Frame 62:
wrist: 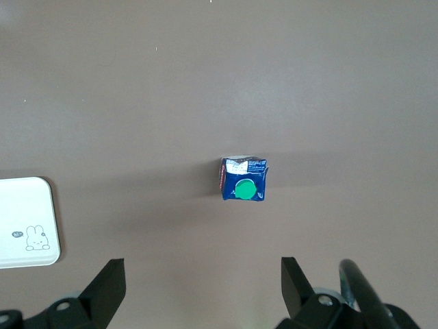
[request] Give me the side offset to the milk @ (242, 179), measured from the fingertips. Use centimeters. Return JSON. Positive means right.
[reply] {"right_cm": 4.8}
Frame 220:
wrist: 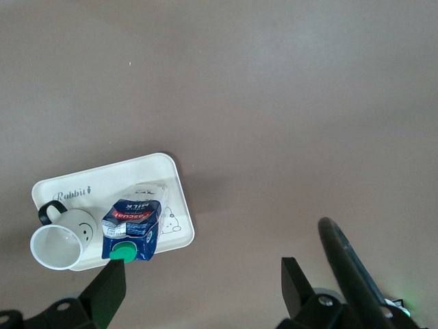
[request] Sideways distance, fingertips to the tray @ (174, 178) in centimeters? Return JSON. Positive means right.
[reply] {"right_cm": -8.1}
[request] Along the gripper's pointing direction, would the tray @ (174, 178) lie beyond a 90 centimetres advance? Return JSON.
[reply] {"result": false}
